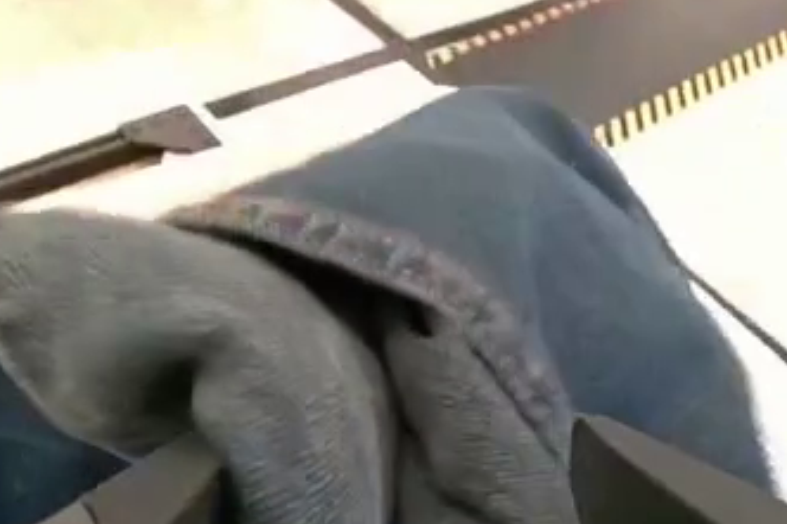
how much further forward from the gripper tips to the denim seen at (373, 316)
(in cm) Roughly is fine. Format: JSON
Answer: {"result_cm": 2}
